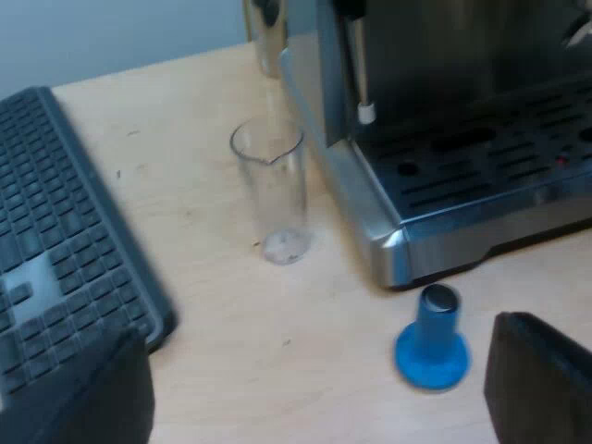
Before I do anything, I need to know how wide the blue tamper is. Measure in cm.
4.6 centimetres
How much distance separates the camera from the blue tamper in cm?
35.1 centimetres
Depth to the steam wand, please. Measure in cm.
43.0 centimetres
The dark keyboard — depth in cm?
48.7 centimetres
